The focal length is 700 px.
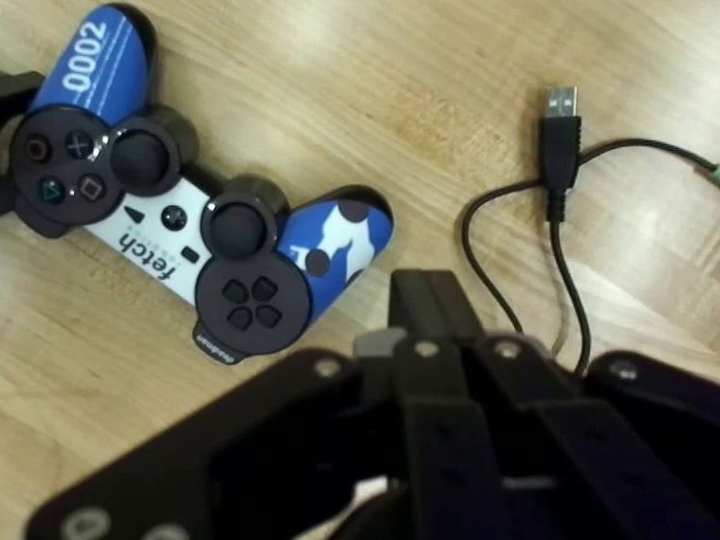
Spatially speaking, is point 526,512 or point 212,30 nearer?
point 526,512

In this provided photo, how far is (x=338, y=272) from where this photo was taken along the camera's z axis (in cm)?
27.9

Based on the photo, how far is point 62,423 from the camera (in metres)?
0.336

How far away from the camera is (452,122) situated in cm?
30.5

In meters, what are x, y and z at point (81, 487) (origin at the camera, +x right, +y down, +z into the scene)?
(-0.036, 0.028, 0.089)

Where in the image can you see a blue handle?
(97, 63)

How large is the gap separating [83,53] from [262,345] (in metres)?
0.135

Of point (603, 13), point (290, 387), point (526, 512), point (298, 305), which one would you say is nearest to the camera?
point (526, 512)

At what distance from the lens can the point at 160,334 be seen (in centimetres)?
32.6

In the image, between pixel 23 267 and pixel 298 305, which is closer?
pixel 298 305

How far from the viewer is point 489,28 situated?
11.62 inches

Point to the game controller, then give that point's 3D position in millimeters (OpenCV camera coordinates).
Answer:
(158, 234), at (-80, -14, 269)

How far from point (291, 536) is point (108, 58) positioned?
0.210 m

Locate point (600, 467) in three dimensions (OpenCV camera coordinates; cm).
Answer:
(3.0, 2.5, 9.3)

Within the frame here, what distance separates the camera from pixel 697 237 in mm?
322

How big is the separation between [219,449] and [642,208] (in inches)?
10.56

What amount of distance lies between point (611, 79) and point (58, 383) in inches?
11.38

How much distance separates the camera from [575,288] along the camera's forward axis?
318 mm

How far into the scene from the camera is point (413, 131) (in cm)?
30.5
